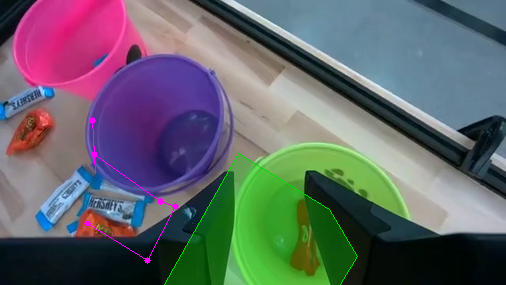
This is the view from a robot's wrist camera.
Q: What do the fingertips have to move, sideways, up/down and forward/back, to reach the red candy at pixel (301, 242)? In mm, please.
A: 49 right, then 162 down, then 147 forward
